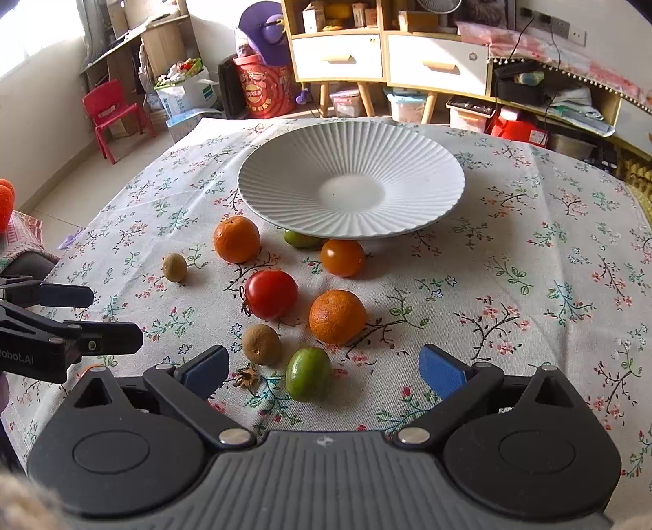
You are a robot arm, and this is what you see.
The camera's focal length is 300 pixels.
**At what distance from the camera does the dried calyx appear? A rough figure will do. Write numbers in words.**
nineteen centimetres

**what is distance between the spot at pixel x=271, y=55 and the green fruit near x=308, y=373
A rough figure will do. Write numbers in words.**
one hundred thirty-three centimetres

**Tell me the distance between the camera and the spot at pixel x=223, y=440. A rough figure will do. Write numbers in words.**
five centimetres

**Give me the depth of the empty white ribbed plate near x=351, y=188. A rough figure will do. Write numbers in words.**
twenty-nine centimetres

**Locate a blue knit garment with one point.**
no blue knit garment visible

